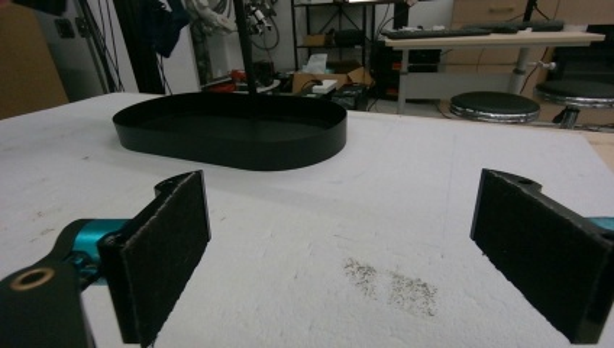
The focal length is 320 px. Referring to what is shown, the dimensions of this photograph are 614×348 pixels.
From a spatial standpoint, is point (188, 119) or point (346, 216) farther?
point (188, 119)

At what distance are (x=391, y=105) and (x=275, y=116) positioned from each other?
247.9 cm

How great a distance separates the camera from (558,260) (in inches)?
2.68

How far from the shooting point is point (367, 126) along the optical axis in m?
0.39

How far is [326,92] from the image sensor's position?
1.75 metres

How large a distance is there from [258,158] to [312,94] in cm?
150.0

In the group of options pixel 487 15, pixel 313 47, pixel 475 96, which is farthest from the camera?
pixel 313 47

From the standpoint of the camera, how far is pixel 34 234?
0.22m

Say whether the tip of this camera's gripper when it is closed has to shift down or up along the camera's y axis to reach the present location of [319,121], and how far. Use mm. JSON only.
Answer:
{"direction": "up", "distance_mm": 74}

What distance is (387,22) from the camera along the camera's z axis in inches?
116.46

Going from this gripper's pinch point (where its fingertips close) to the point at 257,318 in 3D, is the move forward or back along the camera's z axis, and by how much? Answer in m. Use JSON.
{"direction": "forward", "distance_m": 0.040}

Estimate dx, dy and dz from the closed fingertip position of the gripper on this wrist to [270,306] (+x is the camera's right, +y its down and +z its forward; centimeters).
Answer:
(-2.7, 6.1, 4.6)

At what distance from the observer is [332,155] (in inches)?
12.31

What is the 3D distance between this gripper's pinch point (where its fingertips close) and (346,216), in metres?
0.12

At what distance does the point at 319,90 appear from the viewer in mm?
1747

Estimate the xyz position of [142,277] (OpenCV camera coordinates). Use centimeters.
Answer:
(-3.4, 2.1, 6.4)

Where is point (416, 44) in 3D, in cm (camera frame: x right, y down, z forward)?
(45.1, -53.1, 128.7)

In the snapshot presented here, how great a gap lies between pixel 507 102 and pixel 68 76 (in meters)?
2.46

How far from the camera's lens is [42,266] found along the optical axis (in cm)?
5.9

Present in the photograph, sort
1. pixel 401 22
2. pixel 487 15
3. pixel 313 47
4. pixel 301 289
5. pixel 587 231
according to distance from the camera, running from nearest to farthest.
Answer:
pixel 587 231, pixel 301 289, pixel 401 22, pixel 487 15, pixel 313 47

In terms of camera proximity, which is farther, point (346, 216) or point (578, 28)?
point (578, 28)

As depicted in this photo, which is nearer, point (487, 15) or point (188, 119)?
point (188, 119)

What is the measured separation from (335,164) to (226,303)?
172mm

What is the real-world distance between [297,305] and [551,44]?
1.51 m

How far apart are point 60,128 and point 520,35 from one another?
1.59m

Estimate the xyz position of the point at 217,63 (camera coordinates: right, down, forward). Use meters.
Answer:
(-0.777, -0.968, 2.754)

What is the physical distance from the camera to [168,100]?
0.46m
